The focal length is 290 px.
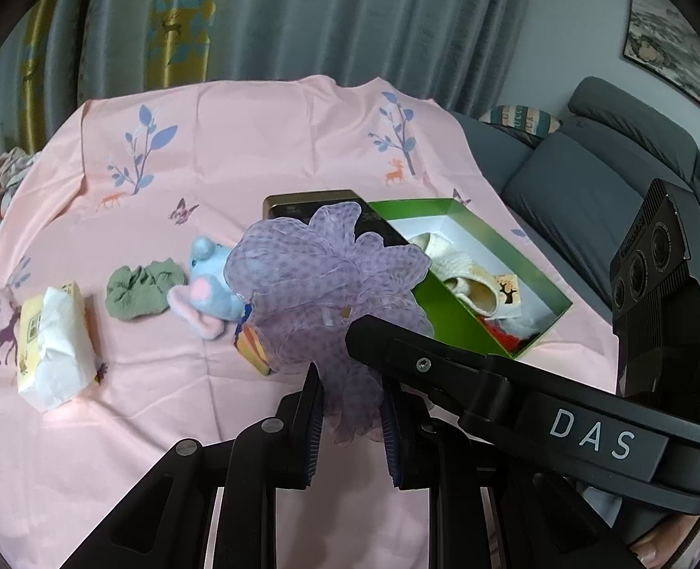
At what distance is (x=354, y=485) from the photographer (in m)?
0.188

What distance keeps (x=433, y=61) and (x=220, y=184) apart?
1045 millimetres

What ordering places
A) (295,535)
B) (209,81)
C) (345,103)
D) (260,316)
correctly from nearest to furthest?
(260,316)
(295,535)
(345,103)
(209,81)

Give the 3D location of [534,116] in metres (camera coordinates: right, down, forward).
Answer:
(0.724, -0.675, 0.826)

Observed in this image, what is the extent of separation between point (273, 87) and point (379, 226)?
488 mm

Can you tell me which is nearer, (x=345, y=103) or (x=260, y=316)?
(x=260, y=316)

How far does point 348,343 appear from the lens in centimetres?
10.6

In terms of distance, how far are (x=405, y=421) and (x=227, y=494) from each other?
0.053m

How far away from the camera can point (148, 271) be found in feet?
0.920

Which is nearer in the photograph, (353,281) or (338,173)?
(353,281)

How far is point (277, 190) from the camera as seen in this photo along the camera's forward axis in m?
0.508

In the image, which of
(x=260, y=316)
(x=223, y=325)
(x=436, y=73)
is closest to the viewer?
(x=260, y=316)

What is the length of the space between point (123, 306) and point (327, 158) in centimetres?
49.8

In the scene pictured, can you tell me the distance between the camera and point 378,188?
22.94 inches

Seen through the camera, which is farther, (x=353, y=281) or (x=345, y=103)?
(x=345, y=103)

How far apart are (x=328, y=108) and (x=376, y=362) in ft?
2.072

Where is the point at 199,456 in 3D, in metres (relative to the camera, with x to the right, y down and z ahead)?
(-0.041, 0.046, 0.060)

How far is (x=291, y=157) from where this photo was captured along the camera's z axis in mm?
558

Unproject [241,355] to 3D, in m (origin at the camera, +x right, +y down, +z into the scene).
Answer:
(-0.105, 0.068, 0.259)

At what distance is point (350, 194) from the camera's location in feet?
1.141

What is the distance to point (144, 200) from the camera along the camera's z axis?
41.1cm

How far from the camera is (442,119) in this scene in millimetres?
677

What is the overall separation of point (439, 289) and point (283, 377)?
0.174m
